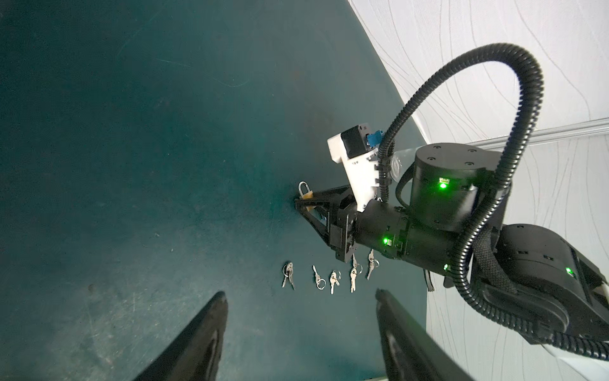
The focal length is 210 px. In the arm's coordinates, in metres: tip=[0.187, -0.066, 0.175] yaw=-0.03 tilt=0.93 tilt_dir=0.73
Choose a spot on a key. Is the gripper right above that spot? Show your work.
Key: pixel (354, 270)
Where the gripper would land: (179, 252)
Offset right in the picture ≈ 0.315 m
Offset up in the picture ≈ -0.073 m
Picture right, in the arm's axes = (cos(yaw), sin(yaw)) = (cos(-0.03), sin(-0.03)) = (1.000, -0.030)
Picture up, in the arm's axes = (-sin(yaw), cos(yaw)) = (0.030, 1.000)
Move = offset right × picture right + offset up × picture up = 0.315 × (1.000, -0.030) + (-0.073) × (0.030, 1.000) = (0.313, -0.082) m
Target = tip + move = (0.187, -0.066) + (0.313, -0.082) = (0.500, -0.148) m
Distance to move = √(0.313² + (-0.082)²) = 0.324 m
Lined up (within 0.02 m)? 0.324 ≥ 0.02, so no
